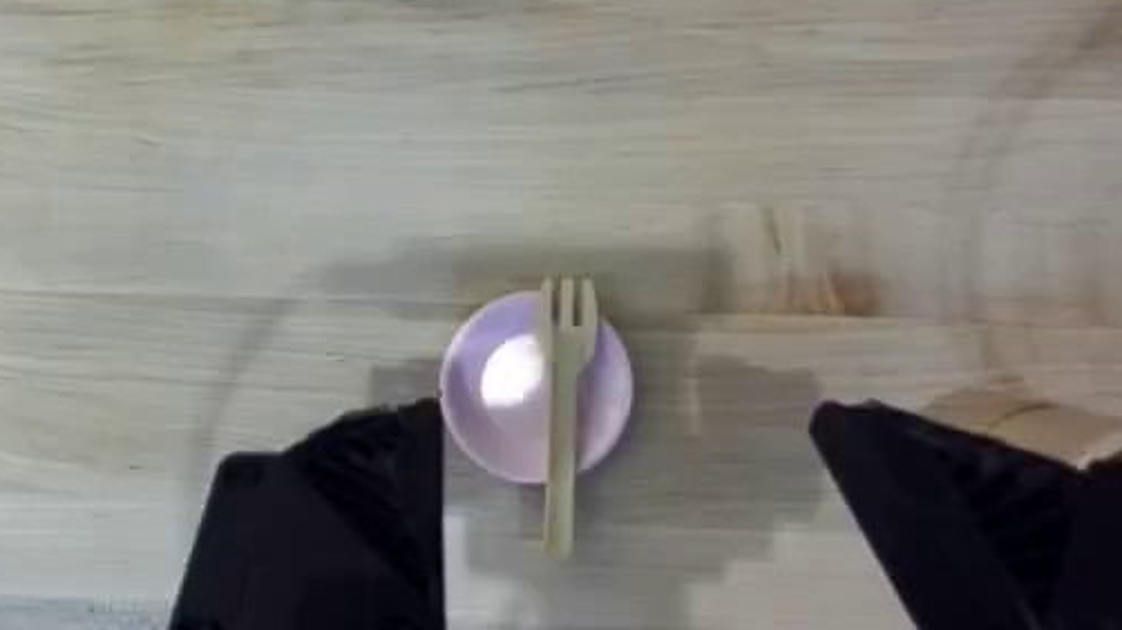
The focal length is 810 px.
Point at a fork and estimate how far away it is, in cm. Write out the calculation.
Location: (568, 318)
Endpoints: (567, 278), (567, 555)
Span in the image = 555 - 278 = 277 px
Real span ≈ 11.6 cm
Distance = focal length × real span / span in the image = 810 × 11.6 / 277 = 33.9 cm
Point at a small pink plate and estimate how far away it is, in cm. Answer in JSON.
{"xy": [492, 367], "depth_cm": 34.5}
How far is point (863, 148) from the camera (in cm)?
33.8
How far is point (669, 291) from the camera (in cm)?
34.4
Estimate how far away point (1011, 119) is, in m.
0.33
